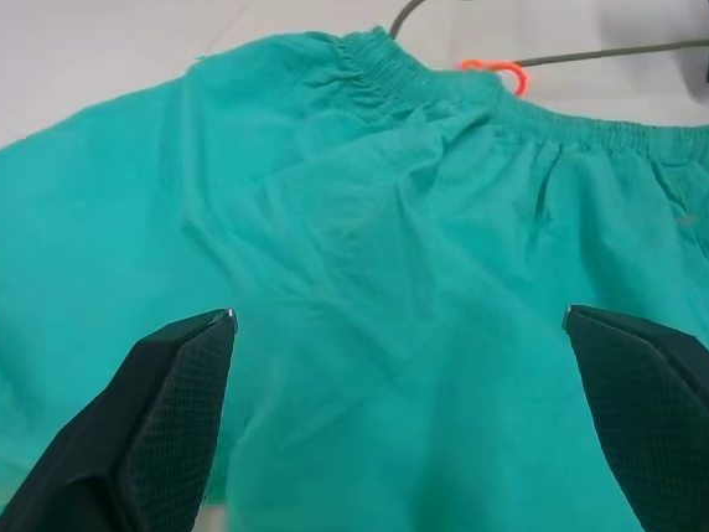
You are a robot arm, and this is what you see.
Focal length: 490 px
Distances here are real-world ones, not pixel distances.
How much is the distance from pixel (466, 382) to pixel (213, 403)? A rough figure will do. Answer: The distance of pixel (466, 382) from pixel (213, 403) is about 5 inches.
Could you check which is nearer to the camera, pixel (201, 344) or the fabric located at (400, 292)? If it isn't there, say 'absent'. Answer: Of pixel (201, 344) and the fabric located at (400, 292), the one in front from the camera's view is pixel (201, 344).
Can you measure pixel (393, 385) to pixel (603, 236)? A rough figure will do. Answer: The real-world distance between pixel (393, 385) and pixel (603, 236) is approximately 5 inches.
